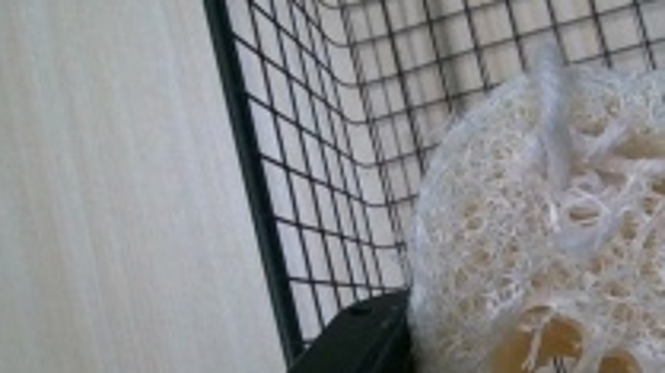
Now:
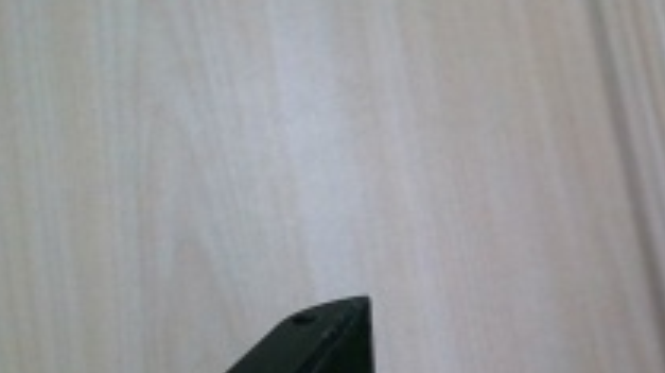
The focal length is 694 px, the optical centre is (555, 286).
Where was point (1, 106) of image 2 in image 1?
out of view
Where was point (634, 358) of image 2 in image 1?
out of view
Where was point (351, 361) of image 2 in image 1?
on the gripper
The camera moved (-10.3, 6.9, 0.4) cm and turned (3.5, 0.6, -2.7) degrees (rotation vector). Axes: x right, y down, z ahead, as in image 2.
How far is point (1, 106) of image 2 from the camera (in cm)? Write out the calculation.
Same point in image 1: out of view, so can't triangulate
Depth by eye ≈ 21.9 cm
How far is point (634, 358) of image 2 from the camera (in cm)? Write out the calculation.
Same point in image 1: out of view, so can't triangulate
Depth by eye ≈ 20.6 cm
